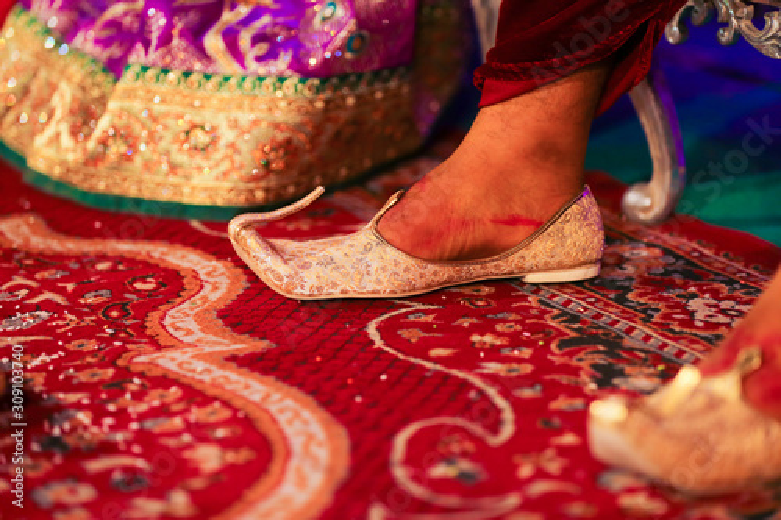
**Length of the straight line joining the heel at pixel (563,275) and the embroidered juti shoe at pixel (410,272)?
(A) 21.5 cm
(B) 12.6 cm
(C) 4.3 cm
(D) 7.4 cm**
B

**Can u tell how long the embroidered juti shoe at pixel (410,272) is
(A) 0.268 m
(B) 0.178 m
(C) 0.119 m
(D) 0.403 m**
A

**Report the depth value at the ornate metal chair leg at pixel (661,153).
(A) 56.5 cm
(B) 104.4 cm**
B

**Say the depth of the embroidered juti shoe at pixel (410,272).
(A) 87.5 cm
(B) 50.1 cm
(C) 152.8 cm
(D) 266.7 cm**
A

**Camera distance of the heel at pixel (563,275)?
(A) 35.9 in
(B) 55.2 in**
A

